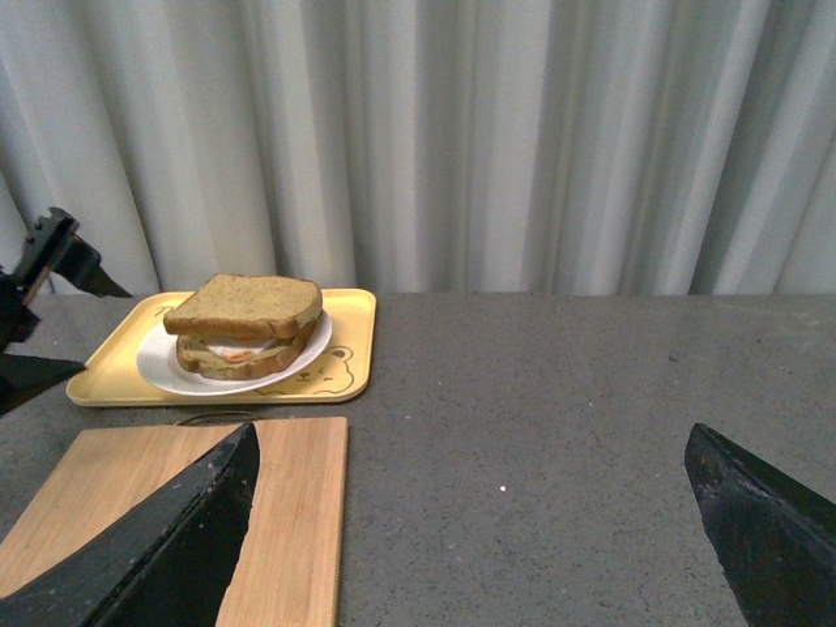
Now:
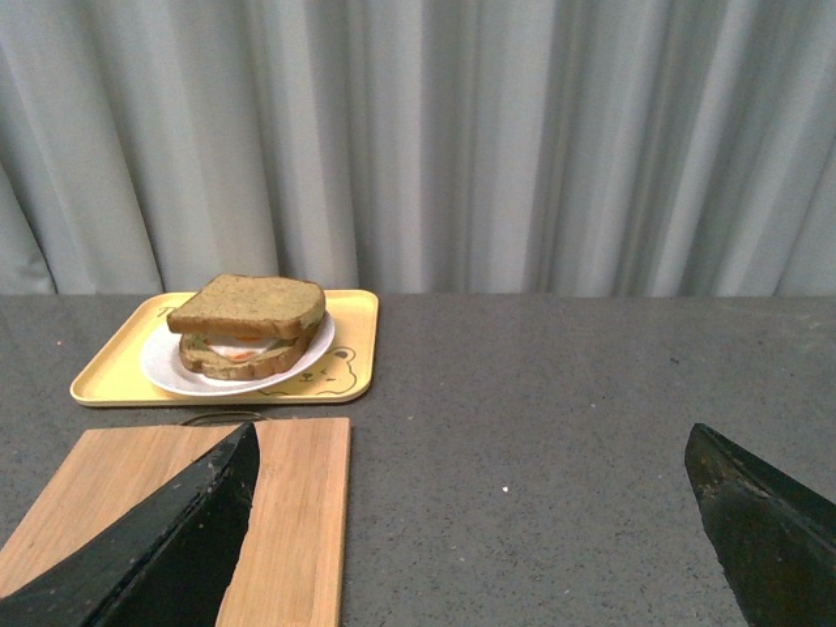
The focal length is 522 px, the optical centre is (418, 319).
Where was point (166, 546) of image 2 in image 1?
on the gripper
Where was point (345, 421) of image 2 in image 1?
[342, 420]
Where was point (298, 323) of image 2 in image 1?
[294, 322]
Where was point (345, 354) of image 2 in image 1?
[342, 353]
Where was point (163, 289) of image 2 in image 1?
[160, 288]
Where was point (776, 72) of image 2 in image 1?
[774, 69]
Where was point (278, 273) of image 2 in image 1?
[275, 272]
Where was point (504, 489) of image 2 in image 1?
[502, 488]
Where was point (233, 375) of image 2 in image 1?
[229, 375]
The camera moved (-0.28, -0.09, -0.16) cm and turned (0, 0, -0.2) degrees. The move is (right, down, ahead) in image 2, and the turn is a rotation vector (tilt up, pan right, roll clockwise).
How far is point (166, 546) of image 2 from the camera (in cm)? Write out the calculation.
Match in image 1: it moves with the camera, so can't triangulate
Depth ≈ 6.9 cm
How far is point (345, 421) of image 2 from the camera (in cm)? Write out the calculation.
Match in image 1: (342, 420)
Lens distortion: small
Without the rotation = (342, 420) rotated by (0, 0, 0.2) degrees = (342, 420)
Parallax in x = 342 - 345 = -3 px, too small to triangulate
Depth ≈ 48.1 cm
